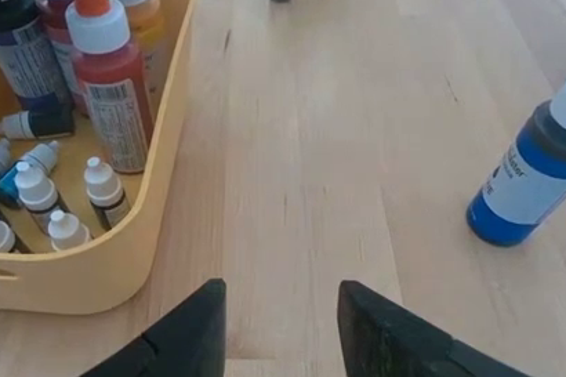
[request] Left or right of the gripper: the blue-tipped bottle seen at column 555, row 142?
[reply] Right, as far as I can tell.
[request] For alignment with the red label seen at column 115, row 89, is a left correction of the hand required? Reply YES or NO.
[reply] YES
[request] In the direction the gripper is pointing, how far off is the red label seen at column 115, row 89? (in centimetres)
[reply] Around 13.4 centimetres to go.
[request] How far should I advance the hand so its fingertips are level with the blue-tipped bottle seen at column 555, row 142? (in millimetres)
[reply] Roughly 95 millimetres ahead of the tips.
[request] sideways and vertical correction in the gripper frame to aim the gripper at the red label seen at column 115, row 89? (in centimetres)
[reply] Move 7.5 centimetres left and 4.5 centimetres up.
